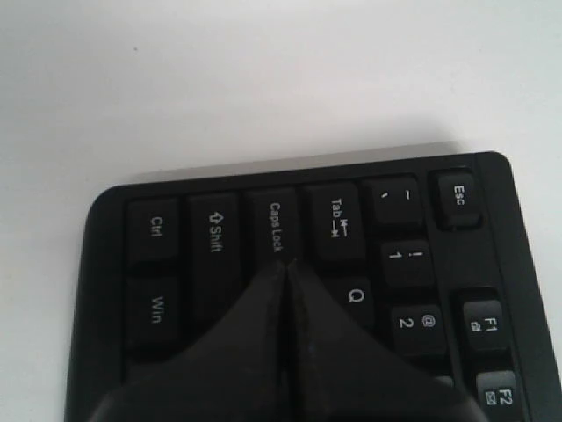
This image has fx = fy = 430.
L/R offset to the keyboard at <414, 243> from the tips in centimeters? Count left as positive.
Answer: -3.9
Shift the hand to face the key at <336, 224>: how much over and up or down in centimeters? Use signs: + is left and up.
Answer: (-1.6, +1.8)
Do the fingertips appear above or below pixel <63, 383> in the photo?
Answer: above
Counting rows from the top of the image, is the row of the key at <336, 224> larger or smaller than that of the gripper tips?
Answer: smaller
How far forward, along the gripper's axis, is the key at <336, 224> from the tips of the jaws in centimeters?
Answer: 2.1
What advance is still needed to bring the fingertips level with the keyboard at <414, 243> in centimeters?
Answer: 1.6
